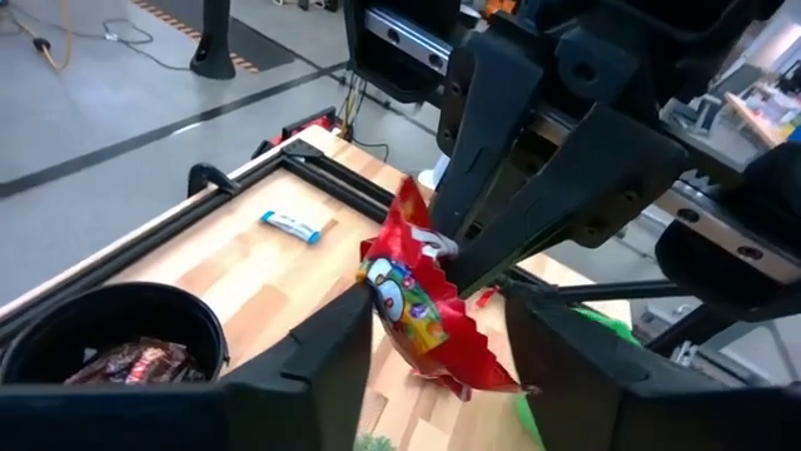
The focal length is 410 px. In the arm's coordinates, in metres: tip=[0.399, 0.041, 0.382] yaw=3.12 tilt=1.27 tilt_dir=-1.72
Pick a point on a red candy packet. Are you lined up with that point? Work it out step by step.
Red candy packet: pixel (419, 307)
Going straight down, the gripper lands at: (441, 300)
Error right in the picture: about -0.009 m
Error up in the picture: about -0.009 m
Picture right, in the arm's axes = (cos(yaw), sin(yaw)) = (cos(3.12), sin(3.12)) = (-1.000, 0.022)
Picture up, in the arm's axes = (-sin(yaw), cos(yaw)) = (-0.022, -1.000)
Move = error right * picture right + error up * picture up = -0.009 * (-1.000, 0.022) + (-0.009) * (-0.022, -1.000) = (0.009, 0.009) m
Goal = tip + move = (0.399, 0.041) + (0.009, 0.009) = (0.408, 0.050) m
Length of the move = sqrt(0.009^2 + 0.009^2) = 0.013 m
Lined up (within 0.02 m)? 0.013 < 0.02, so yes
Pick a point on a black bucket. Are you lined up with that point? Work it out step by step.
Black bucket: pixel (119, 312)
Going straight down, the gripper lands at: (441, 300)
Error right in the picture: about -0.179 m
Error up in the picture: about 0.169 m (measured in the arm's xy plane; from this camera angle, the point appears below the landing spot)
Picture right, in the arm's axes = (cos(yaw), sin(yaw)) = (cos(3.12), sin(3.12)) = (-1.000, 0.022)
Picture up, in the arm's axes = (-sin(yaw), cos(yaw)) = (-0.022, -1.000)
Move = error right * picture right + error up * picture up = -0.179 * (-1.000, 0.022) + 0.169 * (-0.022, -1.000) = (0.175, -0.173) m
Goal = tip + move = (0.399, 0.041) + (0.175, -0.173) = (0.574, -0.132) m
Length of the move = sqrt(0.175^2 + (-0.173)^2) = 0.246 m
Lined up (within 0.02 m)? 0.246 >= 0.02, so no
